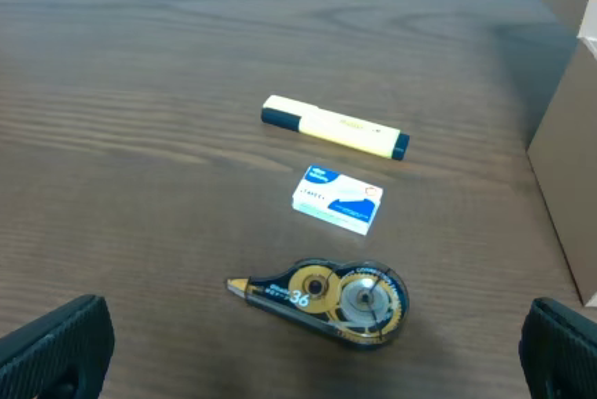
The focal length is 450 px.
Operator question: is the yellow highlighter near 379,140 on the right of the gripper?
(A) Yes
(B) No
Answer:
(A) Yes
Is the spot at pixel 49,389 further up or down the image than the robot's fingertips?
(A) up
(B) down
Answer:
(B) down
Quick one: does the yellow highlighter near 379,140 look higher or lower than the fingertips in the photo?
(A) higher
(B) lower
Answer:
(A) higher
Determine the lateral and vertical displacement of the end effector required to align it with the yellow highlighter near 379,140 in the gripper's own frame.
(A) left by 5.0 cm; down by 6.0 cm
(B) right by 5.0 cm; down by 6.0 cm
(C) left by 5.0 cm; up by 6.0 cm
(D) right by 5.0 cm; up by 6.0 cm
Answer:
(B) right by 5.0 cm; down by 6.0 cm
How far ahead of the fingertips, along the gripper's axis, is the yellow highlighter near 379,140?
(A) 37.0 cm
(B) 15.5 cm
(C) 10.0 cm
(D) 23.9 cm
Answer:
(D) 23.9 cm
